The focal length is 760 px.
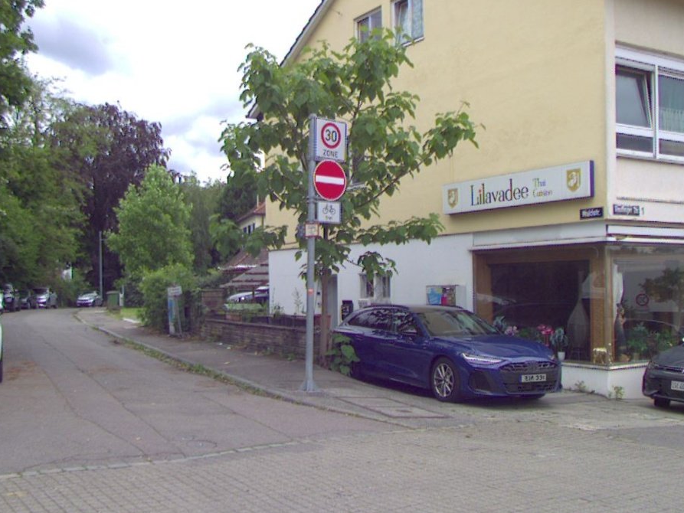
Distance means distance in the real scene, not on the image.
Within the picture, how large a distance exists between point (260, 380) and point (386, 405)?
238cm

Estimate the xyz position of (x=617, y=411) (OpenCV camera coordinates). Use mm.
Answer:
(3975, 2190, 11526)

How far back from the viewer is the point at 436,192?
1680 cm

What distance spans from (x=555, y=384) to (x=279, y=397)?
13.6ft

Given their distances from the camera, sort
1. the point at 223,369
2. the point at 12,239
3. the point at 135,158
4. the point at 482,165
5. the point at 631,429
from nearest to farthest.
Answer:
the point at 631,429
the point at 223,369
the point at 482,165
the point at 12,239
the point at 135,158

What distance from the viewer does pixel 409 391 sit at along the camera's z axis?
1217cm

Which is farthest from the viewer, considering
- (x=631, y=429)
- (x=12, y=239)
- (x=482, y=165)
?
(x=12, y=239)

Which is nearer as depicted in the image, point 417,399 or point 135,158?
point 417,399

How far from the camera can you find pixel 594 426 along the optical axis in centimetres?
972

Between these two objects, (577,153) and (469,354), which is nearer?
(469,354)

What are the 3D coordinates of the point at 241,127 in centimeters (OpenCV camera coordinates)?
(-170, -209, 1277)

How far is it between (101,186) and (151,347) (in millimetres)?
62355

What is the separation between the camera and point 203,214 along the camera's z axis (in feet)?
201

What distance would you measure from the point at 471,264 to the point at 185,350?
6433mm

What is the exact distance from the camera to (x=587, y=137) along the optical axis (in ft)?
45.2

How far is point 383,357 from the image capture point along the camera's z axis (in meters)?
13.3

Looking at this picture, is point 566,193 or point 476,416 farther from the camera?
point 566,193

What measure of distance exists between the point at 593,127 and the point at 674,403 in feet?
15.2

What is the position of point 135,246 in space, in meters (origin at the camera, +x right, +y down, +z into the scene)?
(-12.25, -0.54, 44.06)

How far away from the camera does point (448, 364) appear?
11887mm

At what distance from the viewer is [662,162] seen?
14406 mm

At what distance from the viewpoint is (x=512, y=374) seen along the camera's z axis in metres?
11.3

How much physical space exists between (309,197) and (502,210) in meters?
5.35
